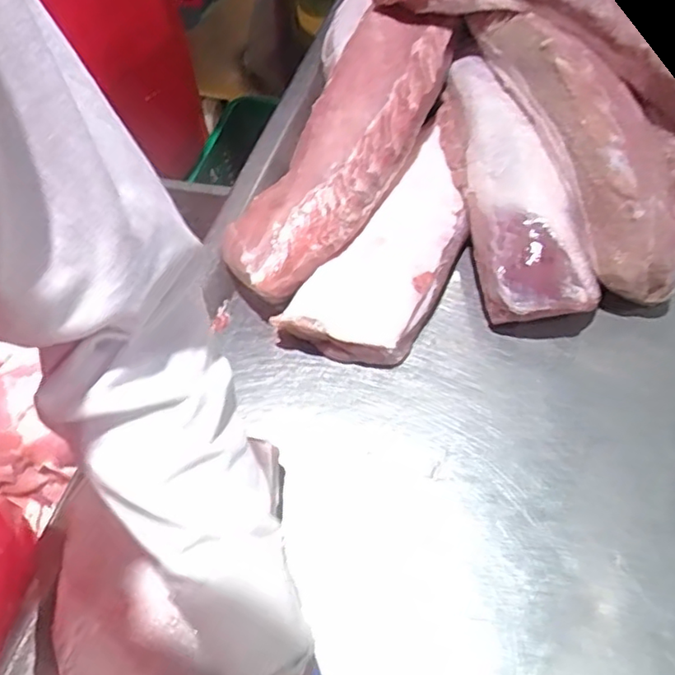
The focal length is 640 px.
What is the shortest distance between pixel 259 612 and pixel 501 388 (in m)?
0.34

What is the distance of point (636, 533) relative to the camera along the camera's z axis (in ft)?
1.64

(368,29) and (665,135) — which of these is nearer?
(665,135)

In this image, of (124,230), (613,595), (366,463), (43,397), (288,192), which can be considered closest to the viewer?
(124,230)

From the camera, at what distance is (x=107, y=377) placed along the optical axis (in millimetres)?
304

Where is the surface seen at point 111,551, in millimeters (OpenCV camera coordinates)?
(-154, 146, 437)

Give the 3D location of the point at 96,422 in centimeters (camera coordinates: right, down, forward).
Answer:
(-12.0, 4.2, 31.8)

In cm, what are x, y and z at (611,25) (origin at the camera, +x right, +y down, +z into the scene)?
(26.0, -29.6, 60.8)

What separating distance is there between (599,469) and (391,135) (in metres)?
0.37

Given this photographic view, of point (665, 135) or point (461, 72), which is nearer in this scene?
point (665, 135)

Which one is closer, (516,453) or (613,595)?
(613,595)

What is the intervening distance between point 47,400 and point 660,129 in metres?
0.61

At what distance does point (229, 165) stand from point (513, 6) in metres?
0.90

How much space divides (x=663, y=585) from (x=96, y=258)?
455 mm

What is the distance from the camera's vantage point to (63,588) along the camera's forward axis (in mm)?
438

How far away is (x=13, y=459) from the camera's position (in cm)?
69.5

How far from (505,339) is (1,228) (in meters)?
0.47

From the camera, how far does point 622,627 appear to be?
1.506 ft

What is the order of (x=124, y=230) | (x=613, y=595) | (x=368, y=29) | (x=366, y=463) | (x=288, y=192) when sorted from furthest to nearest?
(x=368, y=29), (x=288, y=192), (x=366, y=463), (x=613, y=595), (x=124, y=230)

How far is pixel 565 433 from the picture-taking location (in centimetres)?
55.2

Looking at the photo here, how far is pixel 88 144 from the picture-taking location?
25.0cm

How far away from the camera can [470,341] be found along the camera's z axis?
61.3cm

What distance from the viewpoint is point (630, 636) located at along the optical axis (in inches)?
17.90
